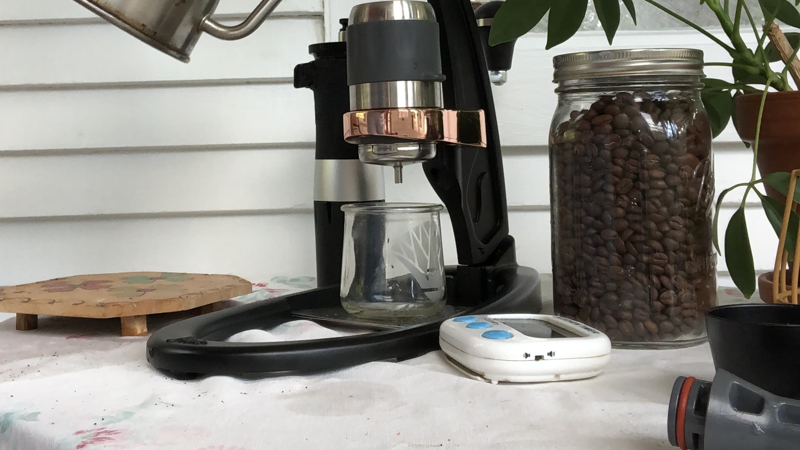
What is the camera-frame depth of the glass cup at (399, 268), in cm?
75.4
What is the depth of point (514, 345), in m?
0.585
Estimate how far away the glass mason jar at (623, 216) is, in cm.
70.1
